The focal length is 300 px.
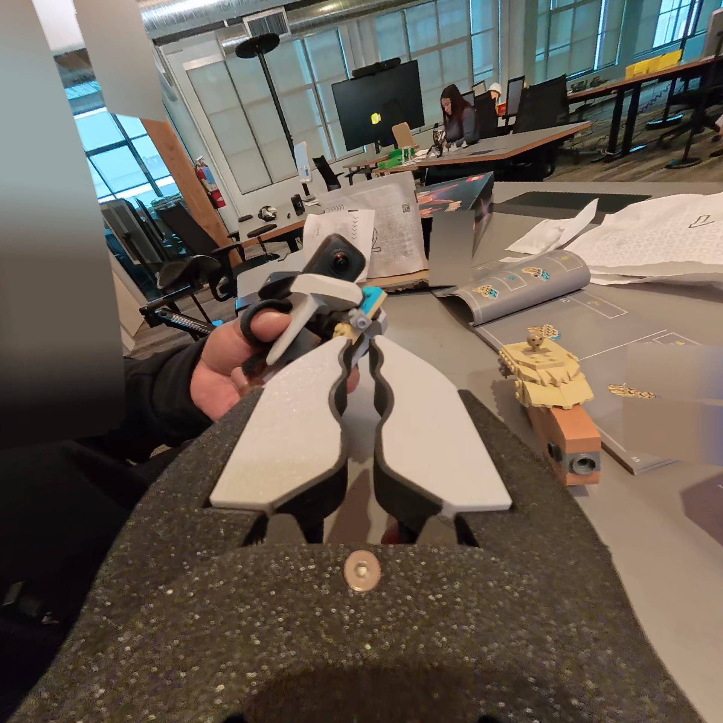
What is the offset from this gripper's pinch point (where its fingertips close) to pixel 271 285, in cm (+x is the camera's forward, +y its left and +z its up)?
(6.1, 6.1, 4.2)

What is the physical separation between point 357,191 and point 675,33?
314.46 inches

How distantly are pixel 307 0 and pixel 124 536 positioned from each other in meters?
6.547

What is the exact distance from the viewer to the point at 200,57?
15.815ft

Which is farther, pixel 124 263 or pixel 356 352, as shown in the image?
pixel 124 263

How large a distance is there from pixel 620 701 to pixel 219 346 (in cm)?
24.9

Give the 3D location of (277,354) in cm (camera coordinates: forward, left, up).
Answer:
(17.1, 4.7, 0.4)

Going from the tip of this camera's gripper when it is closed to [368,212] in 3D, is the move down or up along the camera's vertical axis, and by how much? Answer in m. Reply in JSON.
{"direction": "up", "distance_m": 0.218}

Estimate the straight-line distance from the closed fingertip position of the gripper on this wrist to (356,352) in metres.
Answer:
0.026

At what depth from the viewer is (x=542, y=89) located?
264.3cm

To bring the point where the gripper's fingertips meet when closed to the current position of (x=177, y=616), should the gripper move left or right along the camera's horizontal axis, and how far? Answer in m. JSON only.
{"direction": "left", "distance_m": 0.027}

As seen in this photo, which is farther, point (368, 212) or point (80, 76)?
point (80, 76)

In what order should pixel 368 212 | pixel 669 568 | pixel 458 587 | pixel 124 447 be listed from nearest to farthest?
pixel 458 587 < pixel 669 568 < pixel 124 447 < pixel 368 212

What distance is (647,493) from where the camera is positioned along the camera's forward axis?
16.8cm

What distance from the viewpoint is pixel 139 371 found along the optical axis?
0.281 m

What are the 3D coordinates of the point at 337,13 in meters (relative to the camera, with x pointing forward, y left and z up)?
(4.479, 0.359, 5.141)

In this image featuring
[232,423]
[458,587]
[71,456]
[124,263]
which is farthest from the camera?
[124,263]

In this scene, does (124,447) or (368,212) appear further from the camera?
(368,212)

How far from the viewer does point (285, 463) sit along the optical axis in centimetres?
7.2

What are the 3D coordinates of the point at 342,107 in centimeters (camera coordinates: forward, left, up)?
(479.9, 30.7, 401.8)

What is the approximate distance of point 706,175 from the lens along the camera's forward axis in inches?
101.12

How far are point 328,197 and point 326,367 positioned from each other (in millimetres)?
470

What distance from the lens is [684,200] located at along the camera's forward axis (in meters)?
0.354

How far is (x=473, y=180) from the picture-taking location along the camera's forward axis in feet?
1.929

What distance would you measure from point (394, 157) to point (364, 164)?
640 millimetres

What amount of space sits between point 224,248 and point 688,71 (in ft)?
15.143

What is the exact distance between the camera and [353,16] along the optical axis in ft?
15.687
